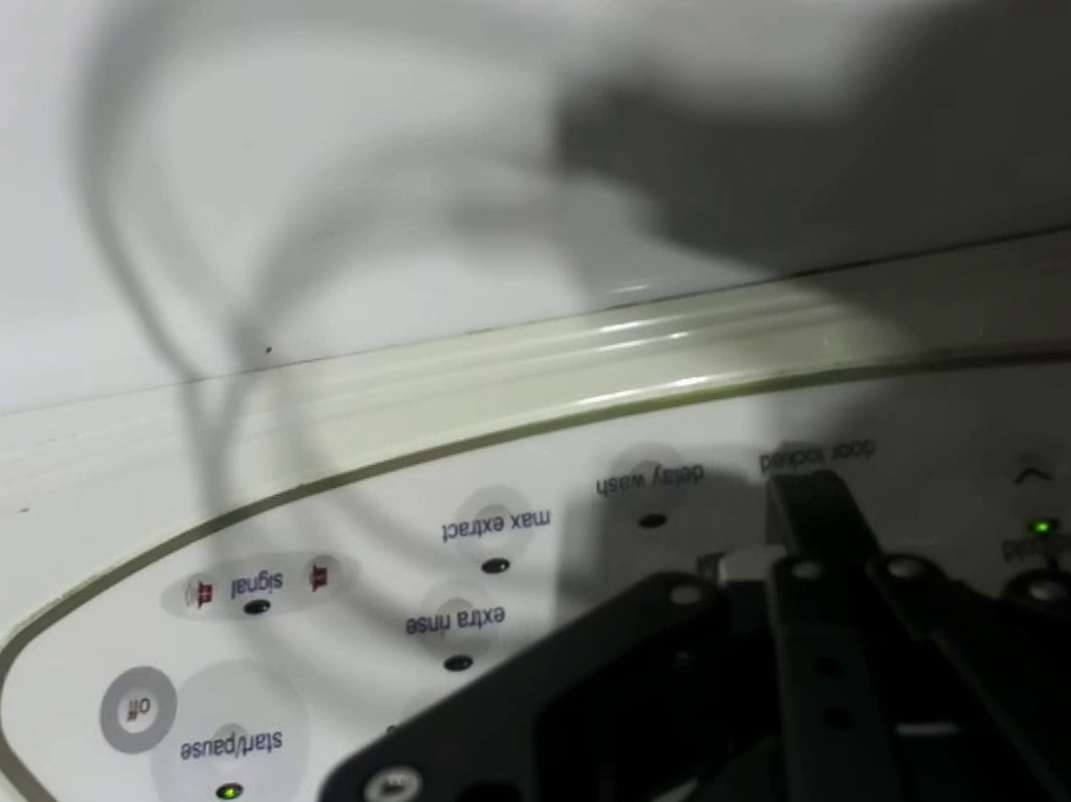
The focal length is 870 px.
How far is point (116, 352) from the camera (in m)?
0.208
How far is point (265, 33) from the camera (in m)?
0.155
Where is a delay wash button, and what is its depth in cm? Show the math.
Position in the image: (137, 709)
Edges: (106, 741), (168, 679)
Size in pixels = √((168 - 106)² + (741 - 679)²) = 88 px
True size ≈ 1.9 cm
Distance = focal length × true size / size in pixels = 870 × 1.9 / 88 = 18.8 cm
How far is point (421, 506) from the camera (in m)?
0.197
